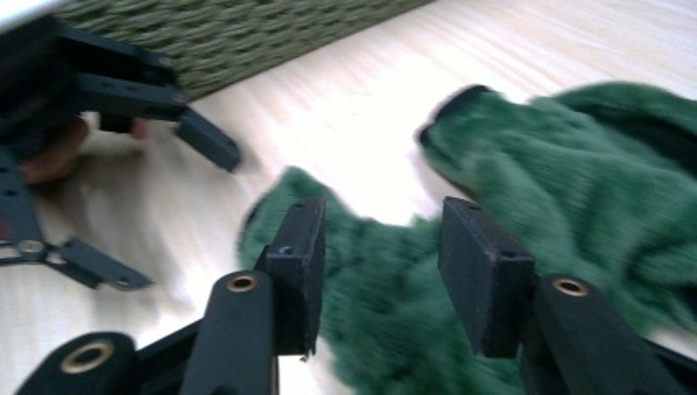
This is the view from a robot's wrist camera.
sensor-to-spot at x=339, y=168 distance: 22.3 cm
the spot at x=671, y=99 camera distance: 17.5 cm
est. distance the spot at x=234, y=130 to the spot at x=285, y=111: 3.9 cm
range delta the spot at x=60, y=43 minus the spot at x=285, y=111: -8.9 cm
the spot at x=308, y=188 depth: 18.4 cm
